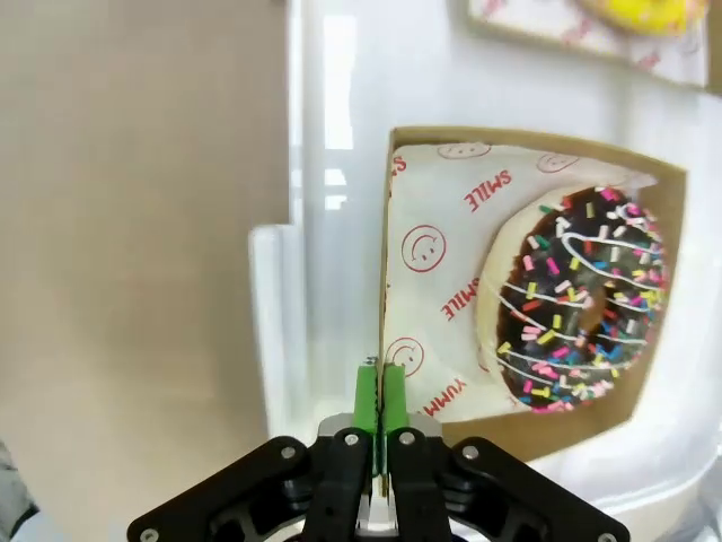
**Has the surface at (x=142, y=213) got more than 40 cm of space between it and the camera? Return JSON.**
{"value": false}

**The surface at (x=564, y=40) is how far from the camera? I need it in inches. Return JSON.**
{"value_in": 6}

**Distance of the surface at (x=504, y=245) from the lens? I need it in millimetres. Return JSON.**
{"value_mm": 158}

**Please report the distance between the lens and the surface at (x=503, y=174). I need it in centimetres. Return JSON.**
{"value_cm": 16}

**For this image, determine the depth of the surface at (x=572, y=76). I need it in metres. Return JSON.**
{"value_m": 0.15}

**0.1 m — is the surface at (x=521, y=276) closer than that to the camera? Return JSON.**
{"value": false}

